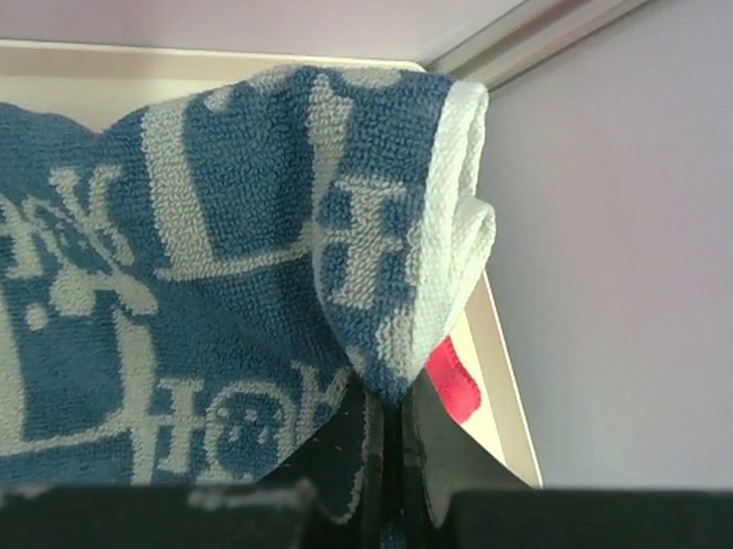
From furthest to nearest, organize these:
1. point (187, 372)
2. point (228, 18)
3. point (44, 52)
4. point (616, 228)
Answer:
point (616, 228) → point (228, 18) → point (44, 52) → point (187, 372)

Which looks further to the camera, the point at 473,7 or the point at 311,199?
the point at 473,7

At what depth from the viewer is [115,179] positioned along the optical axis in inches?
5.27

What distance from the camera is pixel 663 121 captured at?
1.010 ft

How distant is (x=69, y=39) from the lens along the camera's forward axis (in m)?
0.259

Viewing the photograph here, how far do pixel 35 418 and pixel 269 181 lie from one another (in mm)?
92

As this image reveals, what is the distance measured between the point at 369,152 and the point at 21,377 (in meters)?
0.112

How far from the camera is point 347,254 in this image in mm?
115

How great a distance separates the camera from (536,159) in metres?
0.370

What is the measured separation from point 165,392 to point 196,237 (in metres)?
0.051

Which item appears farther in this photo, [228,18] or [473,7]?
[473,7]

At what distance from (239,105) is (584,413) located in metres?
0.321

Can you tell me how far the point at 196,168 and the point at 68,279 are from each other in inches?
2.37

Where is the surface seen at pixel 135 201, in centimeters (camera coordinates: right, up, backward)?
(-4.8, 1.5, -13.3)

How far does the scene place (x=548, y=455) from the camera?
1.310 ft

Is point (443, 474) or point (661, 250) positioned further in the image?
point (661, 250)

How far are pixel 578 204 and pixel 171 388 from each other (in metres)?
0.269

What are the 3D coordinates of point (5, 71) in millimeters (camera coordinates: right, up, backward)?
(-141, 79, -250)

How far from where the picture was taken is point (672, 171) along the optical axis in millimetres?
309

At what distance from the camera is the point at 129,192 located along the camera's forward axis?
133 millimetres

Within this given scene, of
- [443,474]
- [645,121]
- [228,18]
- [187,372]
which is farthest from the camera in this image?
[645,121]

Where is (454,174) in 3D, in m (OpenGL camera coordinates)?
(0.016, 0.018, -0.112)

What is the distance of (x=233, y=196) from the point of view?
127 millimetres
